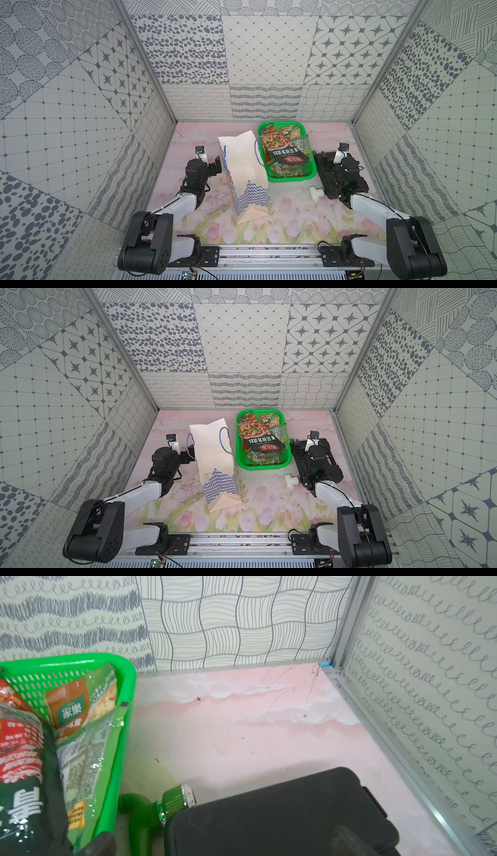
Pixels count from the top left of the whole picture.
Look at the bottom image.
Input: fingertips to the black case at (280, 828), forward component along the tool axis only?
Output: About 64mm
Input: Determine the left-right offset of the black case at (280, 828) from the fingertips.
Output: 47mm to the right
